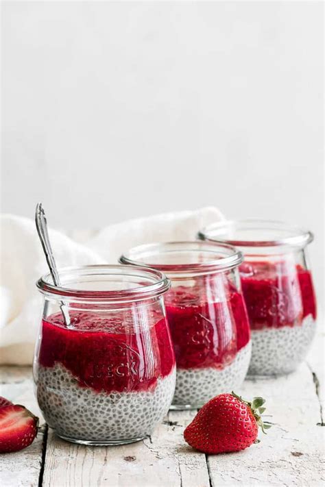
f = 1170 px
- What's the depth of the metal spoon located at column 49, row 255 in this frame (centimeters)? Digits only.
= 60.6
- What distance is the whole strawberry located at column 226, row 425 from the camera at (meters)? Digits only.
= 0.576
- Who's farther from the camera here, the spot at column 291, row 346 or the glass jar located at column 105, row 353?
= spot at column 291, row 346
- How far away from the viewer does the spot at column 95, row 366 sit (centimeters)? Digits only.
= 57.5
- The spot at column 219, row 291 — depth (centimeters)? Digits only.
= 64.6
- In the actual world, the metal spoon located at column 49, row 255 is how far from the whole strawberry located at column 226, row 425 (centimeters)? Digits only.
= 12.6
